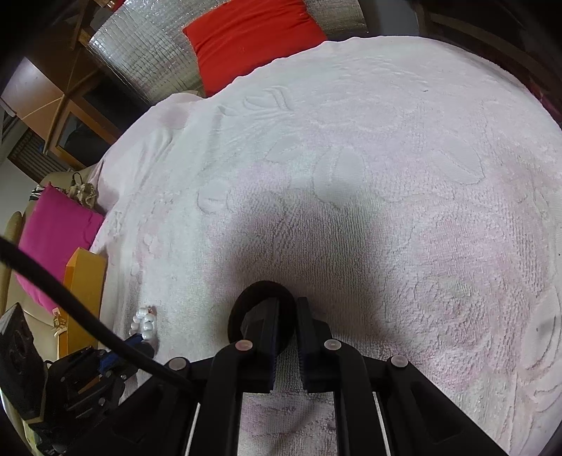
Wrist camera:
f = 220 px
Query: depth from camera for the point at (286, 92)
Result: 23.4 centimetres.
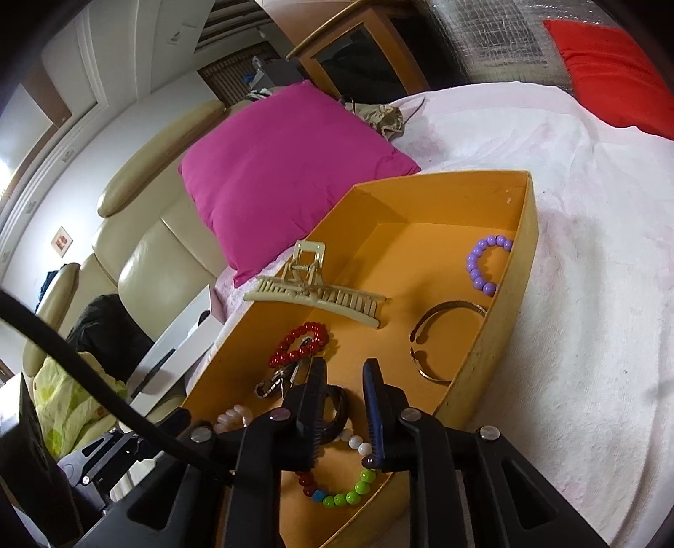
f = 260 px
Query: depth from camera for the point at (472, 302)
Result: 16.7 centimetres.
